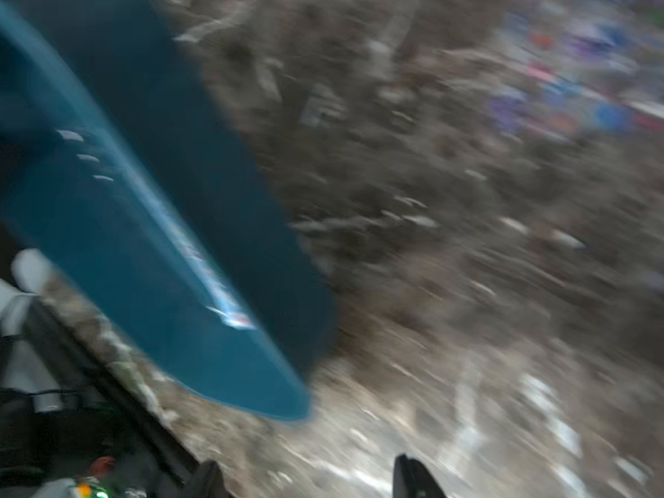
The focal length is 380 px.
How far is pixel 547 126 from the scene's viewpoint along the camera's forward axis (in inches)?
9.61

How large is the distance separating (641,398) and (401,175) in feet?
0.591

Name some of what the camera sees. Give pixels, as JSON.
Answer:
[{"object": "box", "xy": [121, 204]}]

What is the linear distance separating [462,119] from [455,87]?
0.025 m

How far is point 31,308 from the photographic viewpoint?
55.1cm

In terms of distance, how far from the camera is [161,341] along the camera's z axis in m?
0.292

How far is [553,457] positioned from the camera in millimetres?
208

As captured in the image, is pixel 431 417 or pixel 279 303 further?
pixel 431 417

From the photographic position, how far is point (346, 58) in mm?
336

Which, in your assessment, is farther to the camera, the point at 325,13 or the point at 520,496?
the point at 325,13

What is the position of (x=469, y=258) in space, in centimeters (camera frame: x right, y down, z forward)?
(8.7, 0.6, 25.0)

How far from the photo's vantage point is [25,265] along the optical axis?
549 mm

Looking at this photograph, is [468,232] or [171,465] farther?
[171,465]

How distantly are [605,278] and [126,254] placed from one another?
30.7 centimetres

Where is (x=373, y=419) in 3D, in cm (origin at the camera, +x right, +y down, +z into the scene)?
(2.7, 10.8, 25.8)

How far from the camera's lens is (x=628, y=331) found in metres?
0.205

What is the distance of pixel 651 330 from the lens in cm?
20.0

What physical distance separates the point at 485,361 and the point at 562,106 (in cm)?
15.2
